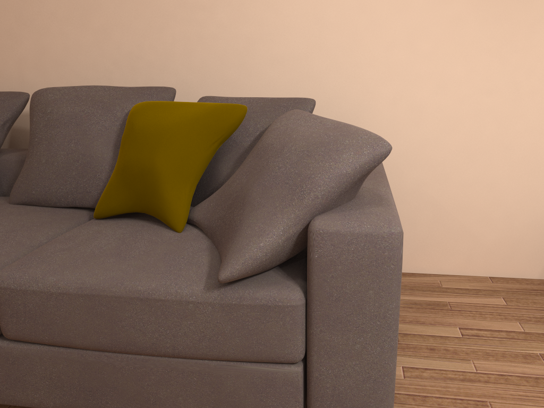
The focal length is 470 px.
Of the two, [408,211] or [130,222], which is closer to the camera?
[130,222]

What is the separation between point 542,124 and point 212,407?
7.02 feet

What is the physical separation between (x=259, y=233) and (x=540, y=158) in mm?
1888

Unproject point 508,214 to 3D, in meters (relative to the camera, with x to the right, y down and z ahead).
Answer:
(1.31, 0.06, 2.60)

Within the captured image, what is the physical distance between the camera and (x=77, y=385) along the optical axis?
1565 millimetres

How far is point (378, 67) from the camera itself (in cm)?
251

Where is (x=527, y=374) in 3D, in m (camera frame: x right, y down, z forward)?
(1.00, 0.67, 1.84)

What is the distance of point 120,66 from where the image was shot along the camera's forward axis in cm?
274

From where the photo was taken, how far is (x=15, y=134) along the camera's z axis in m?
2.97

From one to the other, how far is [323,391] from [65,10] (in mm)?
2503

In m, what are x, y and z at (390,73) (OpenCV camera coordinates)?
(0.63, -0.70, 2.51)

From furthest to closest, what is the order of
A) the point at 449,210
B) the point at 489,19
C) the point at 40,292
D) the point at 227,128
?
the point at 449,210 → the point at 489,19 → the point at 227,128 → the point at 40,292

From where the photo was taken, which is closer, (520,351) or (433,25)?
(520,351)

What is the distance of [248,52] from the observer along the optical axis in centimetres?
260

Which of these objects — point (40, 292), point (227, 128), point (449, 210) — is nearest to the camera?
point (40, 292)

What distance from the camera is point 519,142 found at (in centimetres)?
249

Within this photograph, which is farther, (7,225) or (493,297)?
(493,297)

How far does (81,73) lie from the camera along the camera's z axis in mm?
2788

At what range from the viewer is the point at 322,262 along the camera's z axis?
1308mm

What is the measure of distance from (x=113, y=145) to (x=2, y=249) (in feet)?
2.19

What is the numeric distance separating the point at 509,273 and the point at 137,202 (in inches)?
82.5

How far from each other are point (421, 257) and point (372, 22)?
1.34 metres

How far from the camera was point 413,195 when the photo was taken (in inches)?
105
